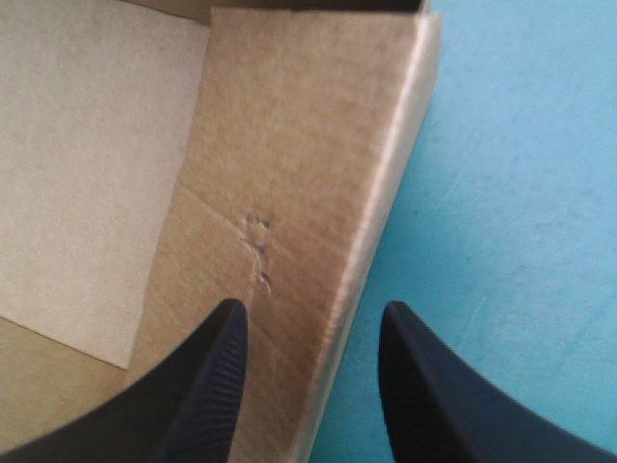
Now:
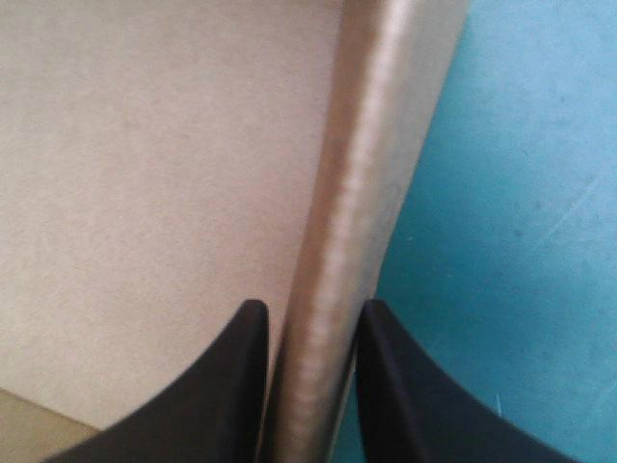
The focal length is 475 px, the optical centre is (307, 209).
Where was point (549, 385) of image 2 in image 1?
[438, 308]
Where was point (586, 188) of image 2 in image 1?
[448, 182]
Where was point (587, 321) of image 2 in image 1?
[457, 264]
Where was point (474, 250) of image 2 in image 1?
[387, 226]
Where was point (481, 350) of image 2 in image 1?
[396, 291]
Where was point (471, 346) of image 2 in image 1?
[390, 290]
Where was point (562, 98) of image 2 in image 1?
[430, 129]
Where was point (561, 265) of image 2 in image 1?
[439, 231]
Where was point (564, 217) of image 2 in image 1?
[438, 201]
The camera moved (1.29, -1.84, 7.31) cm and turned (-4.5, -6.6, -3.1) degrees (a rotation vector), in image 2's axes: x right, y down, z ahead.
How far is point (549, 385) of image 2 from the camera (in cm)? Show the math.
In image 1: (438, 308)
Lens distortion: small
Without the rotation = (438, 308) rotated by (4.5, 6.6, 3.1) degrees = (492, 281)
Disparity in y = 281 - 385 = -104 px
Pixels from centre = 281 - 209 = 72 px
Depth = (focal length · move down - pixels from centre · move ahead) / disparity = (475 · (-1.84) - 72 · 7.31) / (-104) = (-874 - 526.32) / (-104) = -1400.32 / (-104) = 13.5 cm
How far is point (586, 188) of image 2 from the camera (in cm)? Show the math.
In image 1: (448, 182)
Lens distortion: small
Without the rotation = (448, 182) rotated by (4.5, 6.6, 3.1) degrees = (514, 152)
Disparity in x = 514 - 586 = -72 px
Pixels from centre = 514 - 307 = 207 px
Depth = (focal length · move right - pixels from centre · move ahead) / disparity = (475 · 1.29 - 207 · 7.31) / (-72) = (612.75 - 1513.17) / (-72) = -900.42 / (-72) = 12.5 cm
